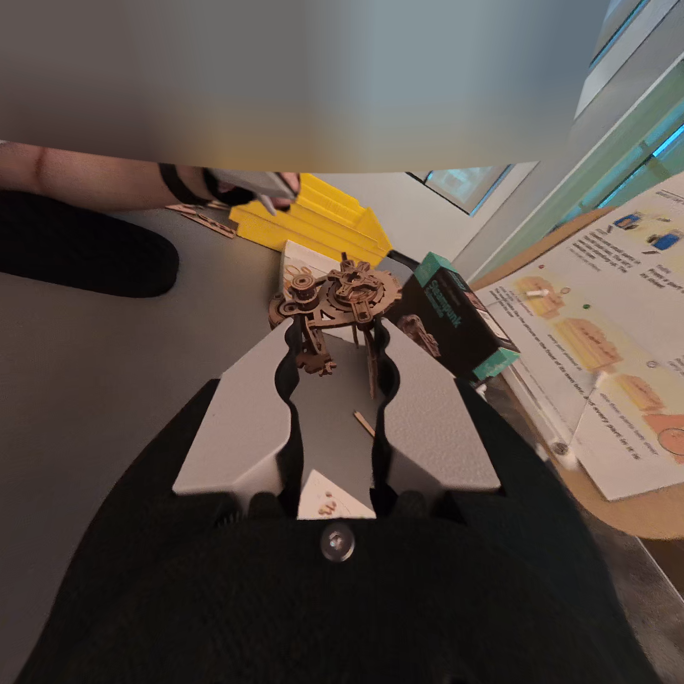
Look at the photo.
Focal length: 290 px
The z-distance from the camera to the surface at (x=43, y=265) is 0.277 metres.
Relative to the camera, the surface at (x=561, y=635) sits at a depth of 0.040 metres.
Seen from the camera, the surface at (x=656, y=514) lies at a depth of 0.229 metres.
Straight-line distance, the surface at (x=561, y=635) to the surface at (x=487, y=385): 0.629 metres.
